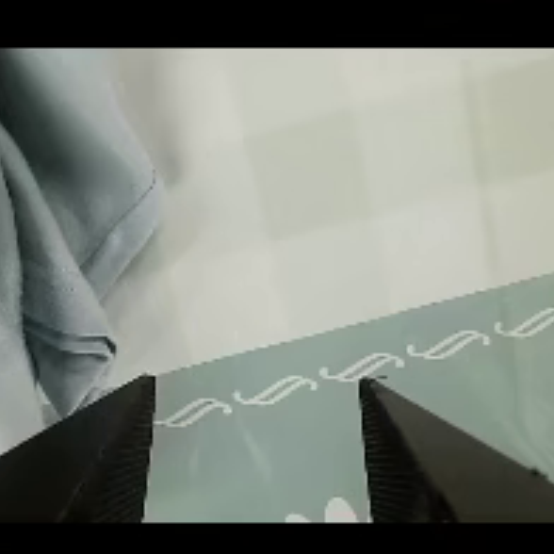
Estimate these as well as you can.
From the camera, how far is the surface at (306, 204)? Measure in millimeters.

around 246 millimeters

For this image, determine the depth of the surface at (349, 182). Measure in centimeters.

around 24.6 centimeters

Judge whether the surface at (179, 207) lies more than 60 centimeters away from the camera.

no

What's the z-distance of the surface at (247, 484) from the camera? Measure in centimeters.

around 27.2 centimeters

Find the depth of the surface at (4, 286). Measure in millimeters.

around 230 millimeters

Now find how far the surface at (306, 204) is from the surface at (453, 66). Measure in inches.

around 2.7 inches

